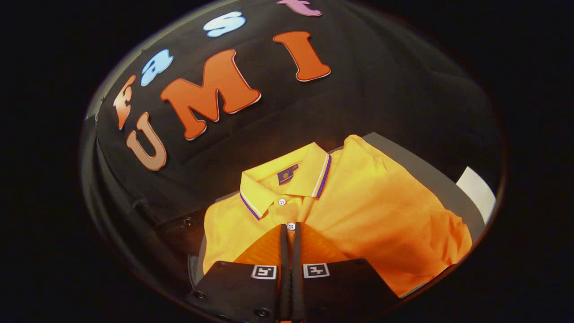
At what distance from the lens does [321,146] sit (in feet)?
2.186

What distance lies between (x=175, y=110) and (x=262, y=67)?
16.61 inches

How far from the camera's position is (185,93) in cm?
41.5

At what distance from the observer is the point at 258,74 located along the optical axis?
0.457 metres

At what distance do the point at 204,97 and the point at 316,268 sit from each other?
25.87 inches

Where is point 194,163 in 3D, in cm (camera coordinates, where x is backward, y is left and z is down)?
(-58.4, 45.3, -1.9)

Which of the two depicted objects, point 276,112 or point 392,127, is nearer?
point 276,112

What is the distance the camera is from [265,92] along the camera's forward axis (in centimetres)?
50.1

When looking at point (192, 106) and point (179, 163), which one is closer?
point (192, 106)

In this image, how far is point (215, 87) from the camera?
0.443 meters

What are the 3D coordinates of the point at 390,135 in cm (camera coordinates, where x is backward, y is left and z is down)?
(-70.8, -58.4, -21.5)

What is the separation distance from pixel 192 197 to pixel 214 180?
0.222 metres

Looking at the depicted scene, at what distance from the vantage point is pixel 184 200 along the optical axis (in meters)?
0.688

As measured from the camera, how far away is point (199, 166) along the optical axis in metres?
0.595

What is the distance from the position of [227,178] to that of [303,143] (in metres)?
0.404

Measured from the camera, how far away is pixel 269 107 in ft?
1.762
